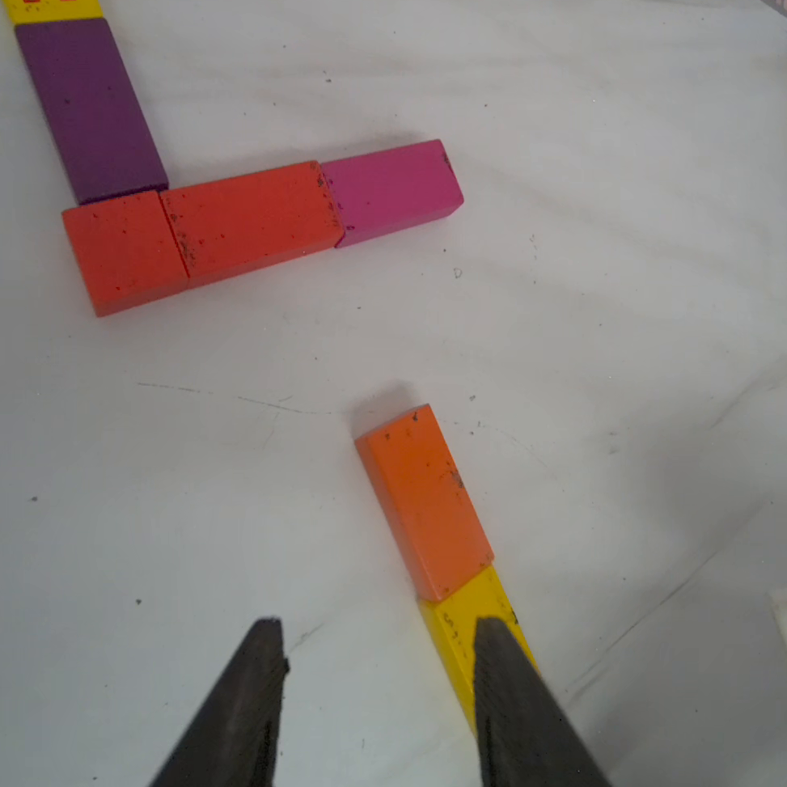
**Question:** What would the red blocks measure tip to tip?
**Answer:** About 6 cm.

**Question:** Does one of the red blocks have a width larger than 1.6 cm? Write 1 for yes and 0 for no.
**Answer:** 1

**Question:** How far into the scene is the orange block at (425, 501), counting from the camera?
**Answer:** Approximately 19 cm.

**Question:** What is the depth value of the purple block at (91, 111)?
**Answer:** 18 cm, roughly.

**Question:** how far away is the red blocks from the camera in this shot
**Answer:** About 19 cm from the camera.

